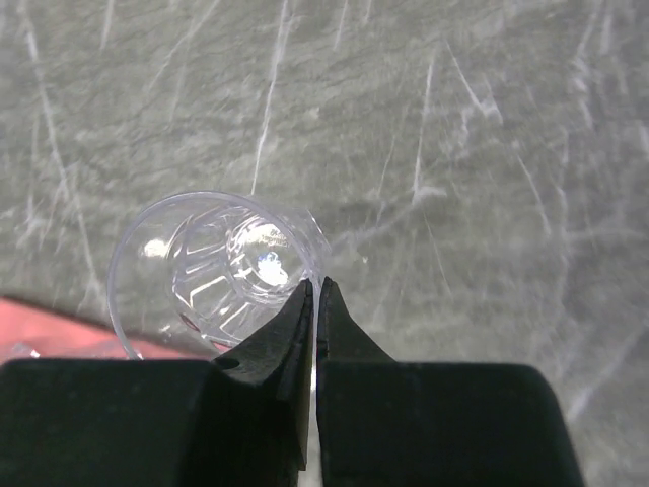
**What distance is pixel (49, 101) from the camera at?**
32.9 cm.

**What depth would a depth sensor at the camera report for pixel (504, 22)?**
26.3 cm.

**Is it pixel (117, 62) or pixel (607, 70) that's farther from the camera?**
Pixel (117, 62).

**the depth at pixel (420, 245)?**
27.8 cm.

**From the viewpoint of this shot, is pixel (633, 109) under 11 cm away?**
No.

